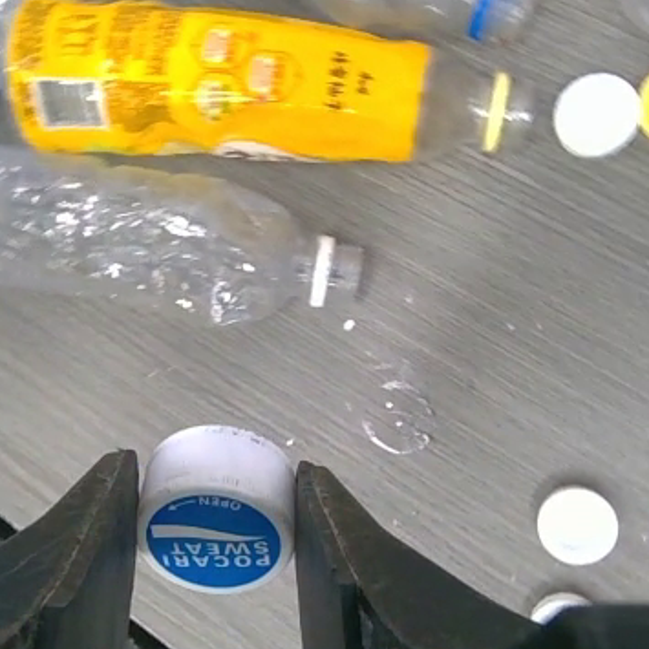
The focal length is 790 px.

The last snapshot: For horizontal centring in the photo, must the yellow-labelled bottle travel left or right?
Right
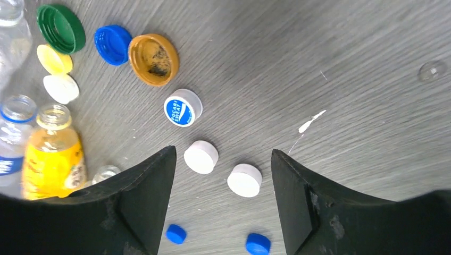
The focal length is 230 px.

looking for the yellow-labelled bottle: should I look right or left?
Left
